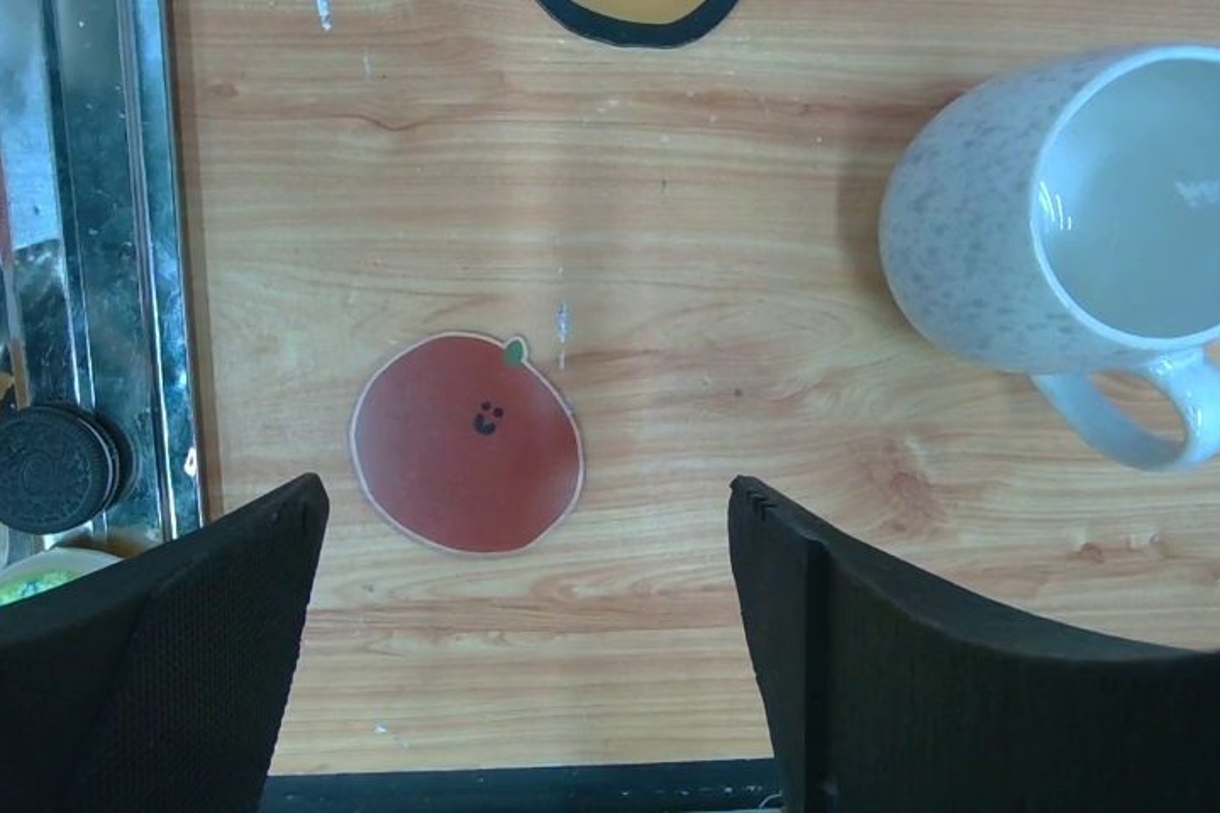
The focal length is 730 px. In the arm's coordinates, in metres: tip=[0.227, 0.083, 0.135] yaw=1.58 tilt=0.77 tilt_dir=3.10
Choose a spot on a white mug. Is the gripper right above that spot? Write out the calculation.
White mug: at (1102, 204)
Where the gripper would land: (527, 421)
Offset right in the picture ≈ 0.197 m
Offset up in the picture ≈ 0.078 m
Picture right, in the arm's axes = (cos(yaw), sin(yaw)) = (cos(1.58), sin(1.58)) = (-0.009, 1.000)
Picture up, in the arm's axes = (-sin(yaw), cos(yaw)) = (-1.000, -0.009)
Move = offset right × picture right + offset up × picture up = 0.197 × (-0.009, 1.000) + 0.078 × (-1.000, -0.009) = (-0.080, 0.196) m
Target = tip + move = (0.227, 0.083) + (-0.080, 0.196) = (0.147, 0.279) m
Distance to move = √((-0.080)² + 0.196²) = 0.212 m
Lined up (within 0.02 m)? 0.212 ≥ 0.02, so no
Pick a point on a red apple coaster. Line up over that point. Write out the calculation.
Red apple coaster: at (466, 441)
Where the gripper would land: (527, 421)
Offset right in the picture ≈ -0.023 m
Offset up in the picture ≈ -0.008 m
Picture right, in the arm's axes = (cos(yaw), sin(yaw)) = (cos(1.58), sin(1.58)) = (-0.009, 1.000)
Picture up, in the arm's axes = (-sin(yaw), cos(yaw)) = (-1.000, -0.009)
Move = offset right × picture right + offset up × picture up = -0.023 × (-0.009, 1.000) + (-0.008) × (-1.000, -0.009) = (0.008, -0.023) m
Target = tip + move = (0.227, 0.083) + (0.008, -0.023) = (0.235, 0.060) m
Distance to move = √(0.008² + (-0.023)²) = 0.024 m
Lined up to begin with (within 0.02 m)? 0.024 ≥ 0.02, so no
